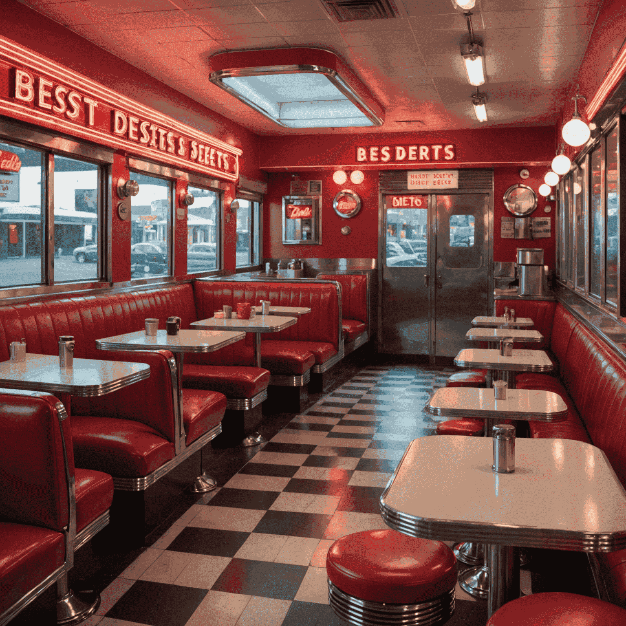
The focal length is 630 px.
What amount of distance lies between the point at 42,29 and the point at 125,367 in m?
2.91

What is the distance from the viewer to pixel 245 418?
4984 mm

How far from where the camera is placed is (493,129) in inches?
330

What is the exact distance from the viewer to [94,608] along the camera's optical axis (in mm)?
2609

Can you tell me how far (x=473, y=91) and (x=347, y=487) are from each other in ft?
14.8

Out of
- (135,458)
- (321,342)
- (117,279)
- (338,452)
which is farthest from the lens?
(321,342)

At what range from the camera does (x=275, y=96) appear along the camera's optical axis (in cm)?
733

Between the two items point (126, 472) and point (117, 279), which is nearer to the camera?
point (126, 472)

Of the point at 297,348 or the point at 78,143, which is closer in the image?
the point at 78,143

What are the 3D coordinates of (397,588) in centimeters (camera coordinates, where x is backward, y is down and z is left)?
(-190, 83, -26)

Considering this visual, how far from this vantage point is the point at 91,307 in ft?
15.8

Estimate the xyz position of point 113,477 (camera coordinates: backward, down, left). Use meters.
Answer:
(-3.25, 0.85, 1.03)

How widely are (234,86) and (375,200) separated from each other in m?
3.66

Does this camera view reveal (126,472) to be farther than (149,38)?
No

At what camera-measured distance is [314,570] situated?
9.70 ft

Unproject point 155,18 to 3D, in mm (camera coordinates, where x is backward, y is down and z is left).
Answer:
(-4637, -2175, 1160)

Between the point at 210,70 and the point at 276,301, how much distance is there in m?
2.41

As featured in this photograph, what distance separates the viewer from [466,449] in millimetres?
2170

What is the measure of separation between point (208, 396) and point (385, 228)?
5.63 metres

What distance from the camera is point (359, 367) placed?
869 cm

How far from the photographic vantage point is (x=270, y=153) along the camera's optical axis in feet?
29.8

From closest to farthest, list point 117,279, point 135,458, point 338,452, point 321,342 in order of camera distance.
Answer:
point 135,458 → point 338,452 → point 117,279 → point 321,342

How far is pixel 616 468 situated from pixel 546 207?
6.40 metres
